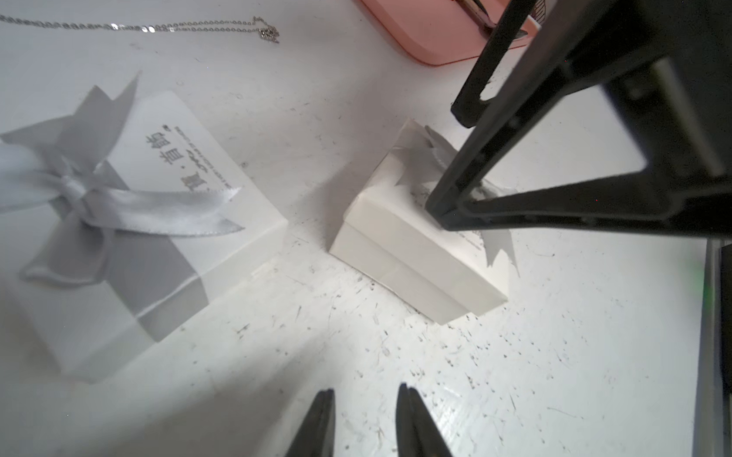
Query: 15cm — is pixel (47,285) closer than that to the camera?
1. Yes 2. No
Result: 1
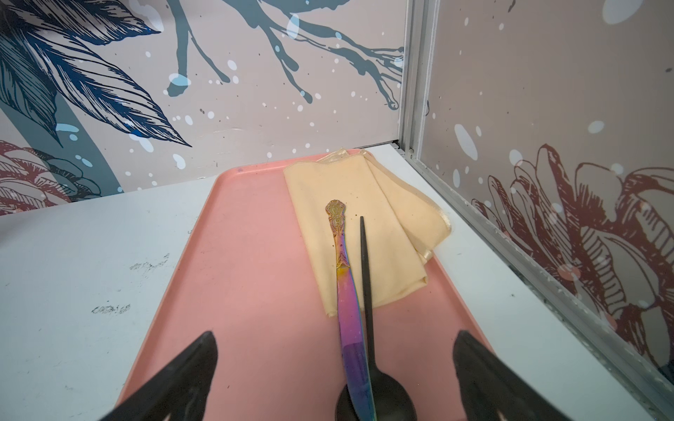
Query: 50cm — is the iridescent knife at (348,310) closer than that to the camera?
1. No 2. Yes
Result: 2
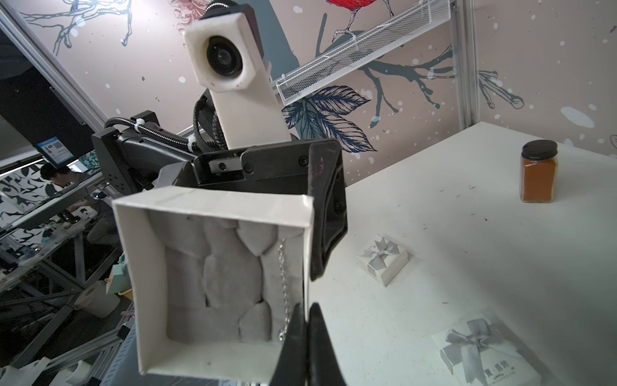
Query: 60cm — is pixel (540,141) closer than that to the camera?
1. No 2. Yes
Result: 2
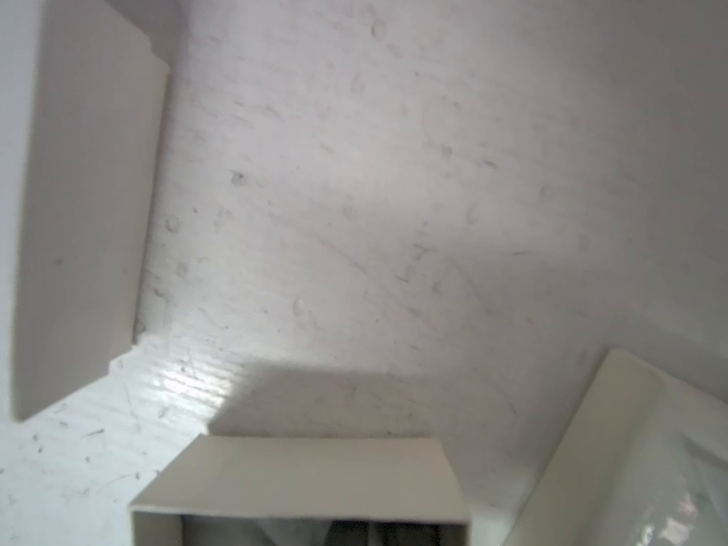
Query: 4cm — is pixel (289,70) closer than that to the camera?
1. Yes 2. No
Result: 2
